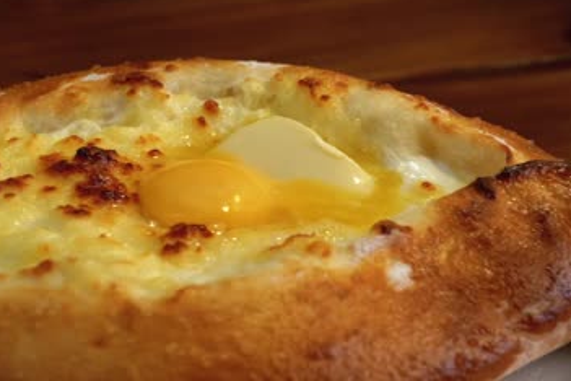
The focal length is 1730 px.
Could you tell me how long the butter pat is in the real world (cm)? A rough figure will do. 4
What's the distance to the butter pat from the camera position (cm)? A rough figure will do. 47
